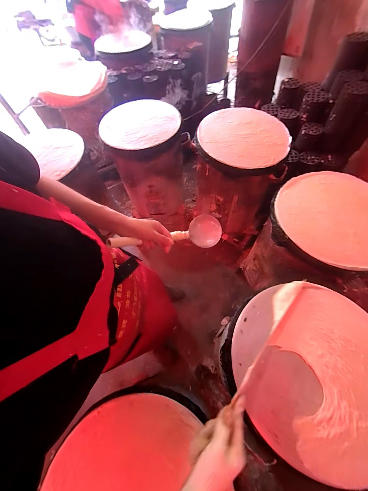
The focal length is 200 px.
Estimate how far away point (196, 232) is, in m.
0.462
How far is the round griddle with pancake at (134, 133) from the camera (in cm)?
93.5
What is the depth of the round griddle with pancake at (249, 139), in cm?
82.5
